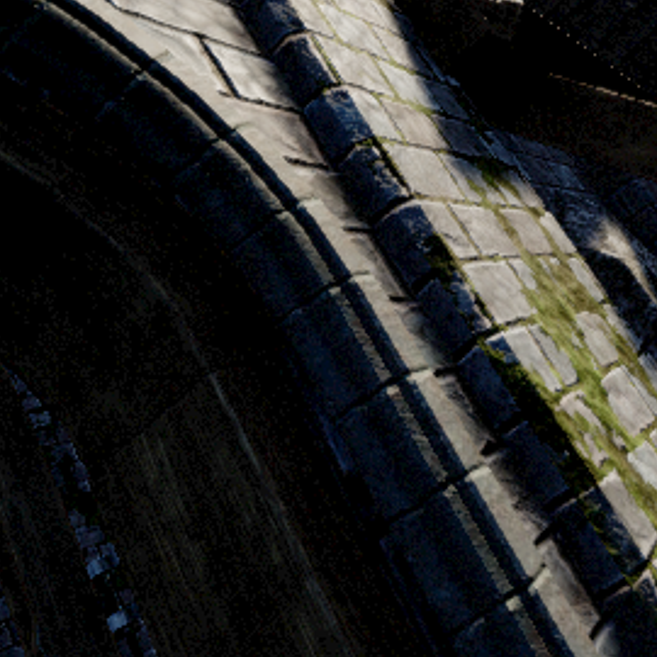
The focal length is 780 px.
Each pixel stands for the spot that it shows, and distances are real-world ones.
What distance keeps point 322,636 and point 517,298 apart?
968 mm

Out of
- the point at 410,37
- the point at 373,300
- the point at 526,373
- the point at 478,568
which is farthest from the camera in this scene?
the point at 410,37

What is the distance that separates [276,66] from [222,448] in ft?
3.55

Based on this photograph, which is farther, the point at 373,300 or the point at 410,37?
the point at 410,37

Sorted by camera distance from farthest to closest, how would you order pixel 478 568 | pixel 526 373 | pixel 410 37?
1. pixel 410 37
2. pixel 526 373
3. pixel 478 568

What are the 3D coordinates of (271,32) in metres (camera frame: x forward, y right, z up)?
(2.00, -0.15, 0.78)

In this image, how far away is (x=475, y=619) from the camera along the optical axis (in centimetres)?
126

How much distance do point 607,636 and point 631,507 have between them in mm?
264

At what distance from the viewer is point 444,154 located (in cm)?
217

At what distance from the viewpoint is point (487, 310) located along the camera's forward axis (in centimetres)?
177

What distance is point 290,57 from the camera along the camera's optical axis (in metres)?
1.97

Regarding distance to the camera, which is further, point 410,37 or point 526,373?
point 410,37

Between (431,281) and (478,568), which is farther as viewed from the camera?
(431,281)

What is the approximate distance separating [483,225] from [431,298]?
0.38 meters

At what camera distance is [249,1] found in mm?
2037

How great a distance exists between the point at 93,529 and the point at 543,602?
22.0ft

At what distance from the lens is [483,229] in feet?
6.69

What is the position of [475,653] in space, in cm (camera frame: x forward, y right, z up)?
(126, 23, -47)

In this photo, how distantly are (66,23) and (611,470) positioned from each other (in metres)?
1.41

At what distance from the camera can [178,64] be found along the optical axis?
139 centimetres

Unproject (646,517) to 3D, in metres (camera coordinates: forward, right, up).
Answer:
(1.72, 0.70, -0.40)

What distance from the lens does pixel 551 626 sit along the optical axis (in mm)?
1233

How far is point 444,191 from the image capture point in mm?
2005
